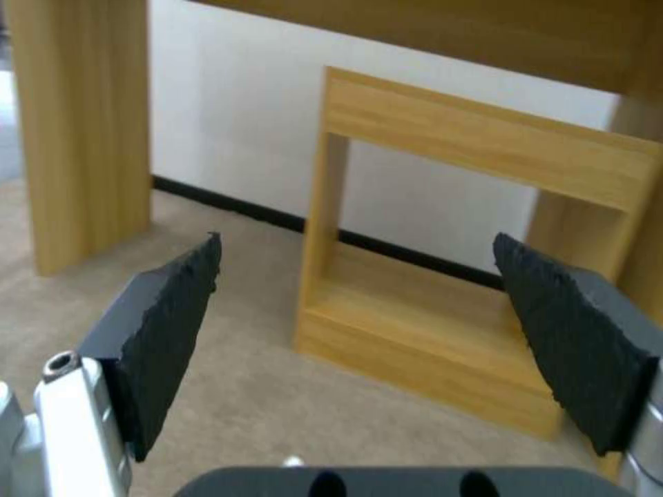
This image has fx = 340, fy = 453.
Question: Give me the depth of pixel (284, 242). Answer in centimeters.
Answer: 126.1 cm.

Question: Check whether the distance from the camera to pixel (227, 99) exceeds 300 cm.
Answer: No.

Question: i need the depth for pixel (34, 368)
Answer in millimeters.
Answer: 617 mm.

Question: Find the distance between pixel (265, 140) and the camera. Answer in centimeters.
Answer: 130.1 cm.

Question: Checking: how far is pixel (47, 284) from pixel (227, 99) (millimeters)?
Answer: 748 mm.

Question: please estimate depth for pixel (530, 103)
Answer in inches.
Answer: 42.4 in.

